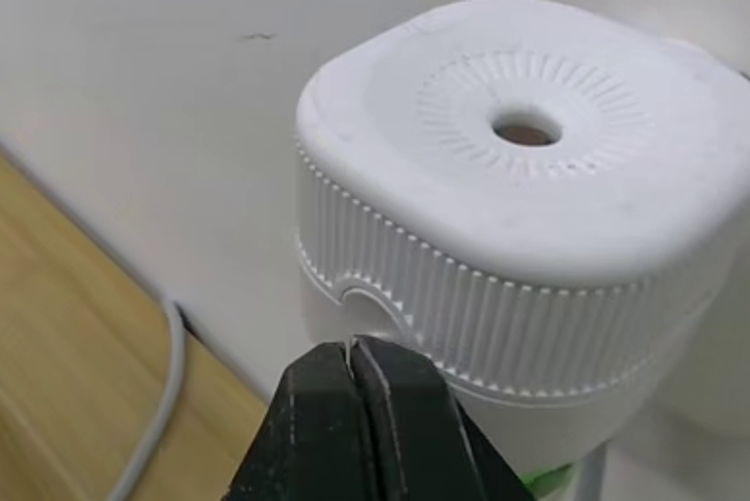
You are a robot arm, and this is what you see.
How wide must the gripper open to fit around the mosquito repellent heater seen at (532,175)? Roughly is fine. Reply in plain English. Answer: That'd be about 0.06 m.
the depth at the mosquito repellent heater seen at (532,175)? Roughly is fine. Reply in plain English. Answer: It's roughly 0.09 m from the lens.
